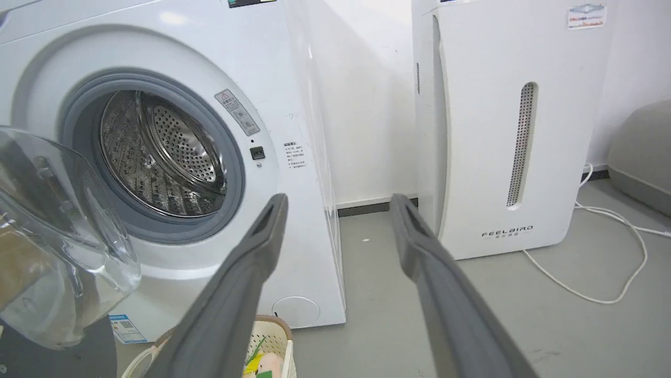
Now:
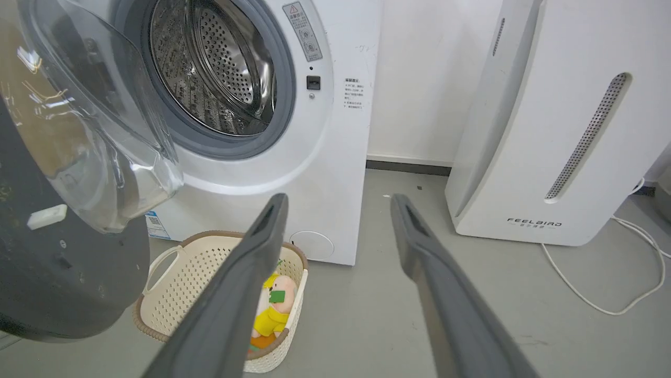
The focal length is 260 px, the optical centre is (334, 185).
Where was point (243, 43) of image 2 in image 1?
[197, 129]
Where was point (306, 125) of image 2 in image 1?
[260, 192]
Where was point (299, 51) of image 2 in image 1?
[238, 129]
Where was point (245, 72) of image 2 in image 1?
[204, 154]
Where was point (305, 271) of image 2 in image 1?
[289, 342]
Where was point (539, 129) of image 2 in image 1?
[476, 146]
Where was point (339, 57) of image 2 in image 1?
[273, 127]
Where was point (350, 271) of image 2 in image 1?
[343, 329]
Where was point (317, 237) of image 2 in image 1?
[299, 300]
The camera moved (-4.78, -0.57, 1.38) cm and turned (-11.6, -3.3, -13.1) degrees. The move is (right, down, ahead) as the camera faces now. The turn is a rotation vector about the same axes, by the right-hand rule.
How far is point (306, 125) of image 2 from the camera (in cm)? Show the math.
Match in image 1: (260, 192)
Lens distortion: small
Corrected for the turn = (260, 192) rotated by (11.6, 3.3, 13.1) degrees = (281, 124)
Disparity in x = 281 - 306 = -25 px
Pixels from centre = 281 - 334 = -53 px
Depth = (focal length * move right - pixels from centre * move ahead) / disparity = (260 * (-4.78) - (-53) * 1.38) / (-25) = (-1242.8 - (-73.14)) / (-25) = -1169.66 / (-25) = 46.8 cm
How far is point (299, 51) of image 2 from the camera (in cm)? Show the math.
Match in image 1: (238, 129)
Lens distortion: small
Corrected for the turn = (238, 129) rotated by (11.6, 3.3, 13.1) degrees = (270, 52)
Disparity in x = 270 - 299 = -29 px
Pixels from centre = 270 - 334 = -64 px
Depth = (focal length * move right - pixels from centre * move ahead) / disparity = (260 * (-4.78) - (-64) * 1.38) / (-29) = (-1242.8 - (-88.32)) / (-29) = -1154.48 / (-29) = 39.8 cm
